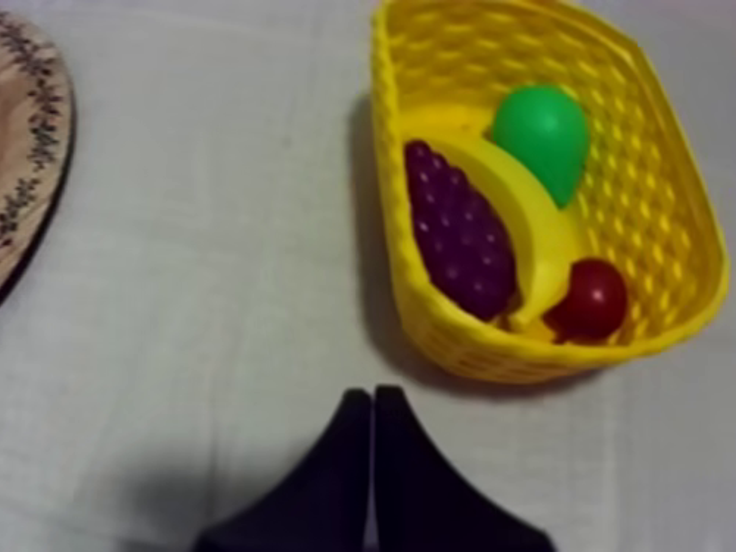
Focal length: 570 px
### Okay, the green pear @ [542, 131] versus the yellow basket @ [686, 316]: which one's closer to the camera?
The yellow basket.

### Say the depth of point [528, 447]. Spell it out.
Twenty-nine centimetres.

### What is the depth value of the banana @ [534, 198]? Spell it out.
Thirty-two centimetres.

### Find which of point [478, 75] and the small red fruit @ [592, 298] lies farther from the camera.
Point [478, 75].

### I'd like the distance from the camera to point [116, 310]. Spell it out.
Twenty-eight centimetres.

